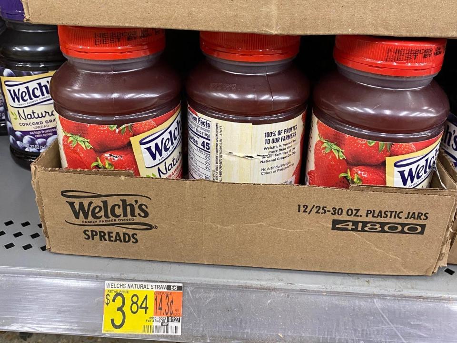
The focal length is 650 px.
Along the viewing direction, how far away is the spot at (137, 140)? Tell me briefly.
The spot at (137, 140) appears at a camera distance of 0.496 m.
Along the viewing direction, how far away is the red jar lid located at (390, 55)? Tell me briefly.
The red jar lid located at (390, 55) appears at a camera distance of 0.453 m.
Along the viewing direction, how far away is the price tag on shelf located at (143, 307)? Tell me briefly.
The price tag on shelf located at (143, 307) appears at a camera distance of 0.493 m.
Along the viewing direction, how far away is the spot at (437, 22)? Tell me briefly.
The spot at (437, 22) appears at a camera distance of 0.429 m.
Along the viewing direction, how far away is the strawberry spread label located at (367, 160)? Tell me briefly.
The strawberry spread label located at (367, 160) appears at a camera distance of 0.484 m.
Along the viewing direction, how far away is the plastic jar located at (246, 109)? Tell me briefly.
The plastic jar located at (246, 109) appears at a camera distance of 0.488 m.
